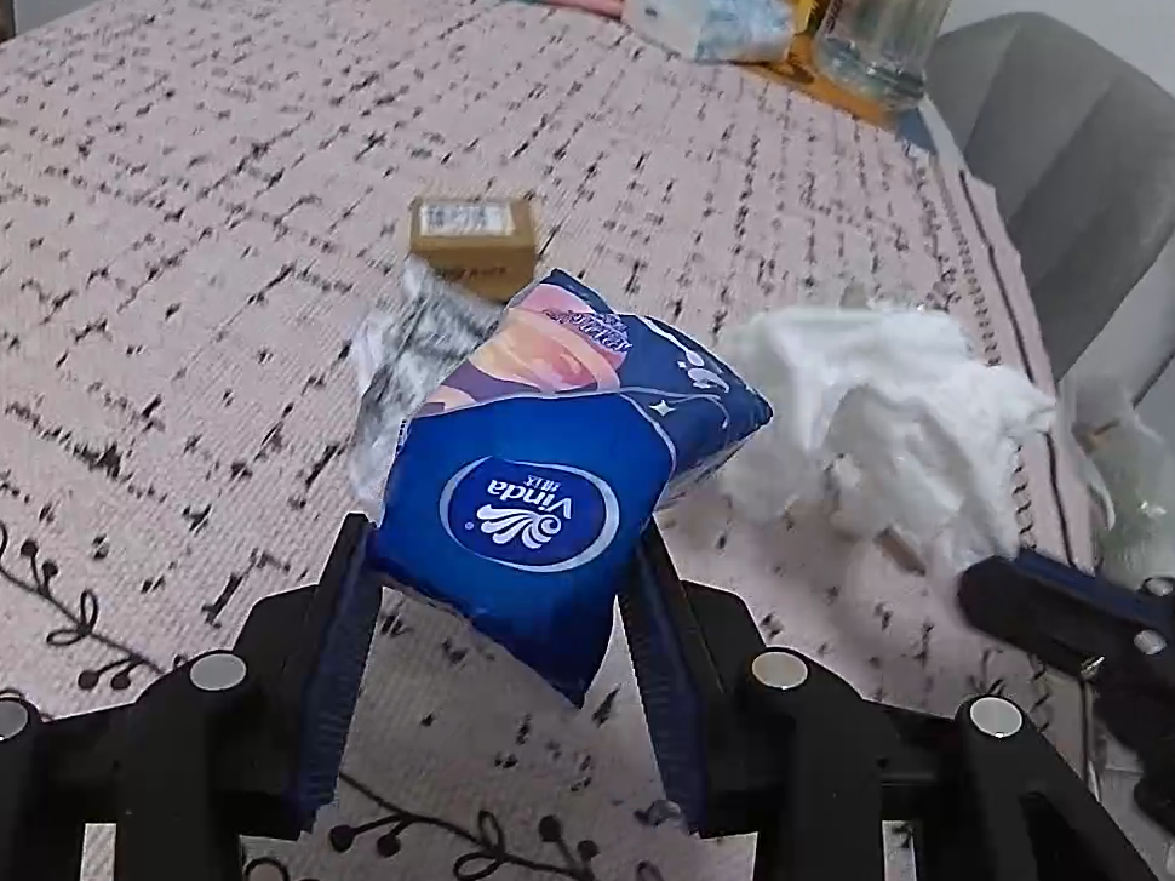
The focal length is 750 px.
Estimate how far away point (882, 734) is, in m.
0.066
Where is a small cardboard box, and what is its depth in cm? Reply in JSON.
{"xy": [477, 244], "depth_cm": 26.7}
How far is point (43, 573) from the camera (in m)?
0.170
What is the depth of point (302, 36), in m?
0.451
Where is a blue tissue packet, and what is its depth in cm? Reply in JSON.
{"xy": [538, 463], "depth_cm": 11.1}
